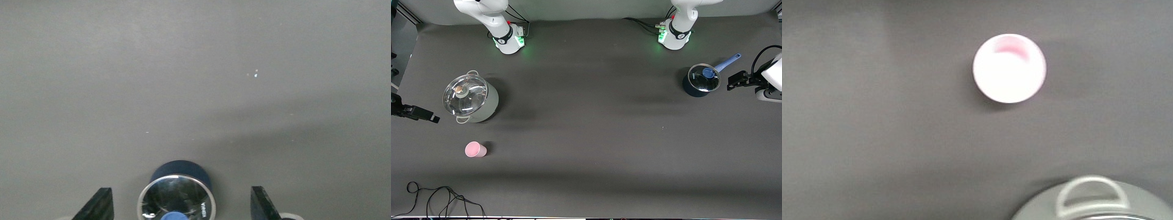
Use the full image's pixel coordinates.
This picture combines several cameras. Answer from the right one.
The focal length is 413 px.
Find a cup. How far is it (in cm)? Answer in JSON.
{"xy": [1009, 68], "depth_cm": 52.2}
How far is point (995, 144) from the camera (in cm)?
55.8
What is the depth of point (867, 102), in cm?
57.9
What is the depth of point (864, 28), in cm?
56.8
